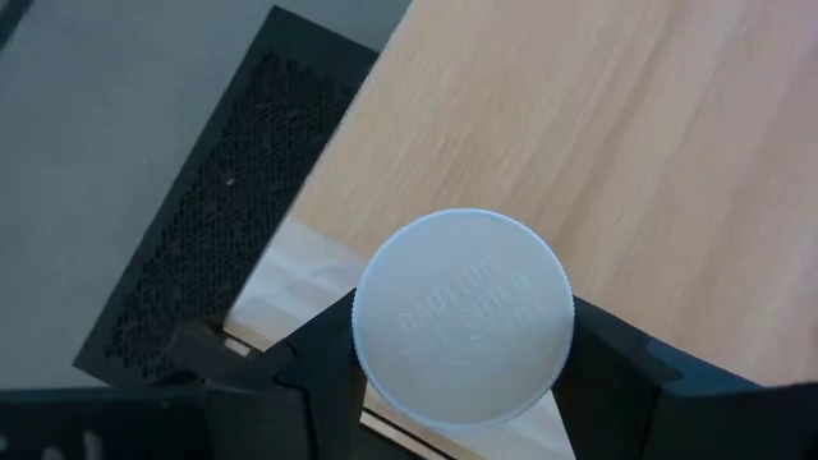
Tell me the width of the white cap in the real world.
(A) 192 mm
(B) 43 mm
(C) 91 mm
B
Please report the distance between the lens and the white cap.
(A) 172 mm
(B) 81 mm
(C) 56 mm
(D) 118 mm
B
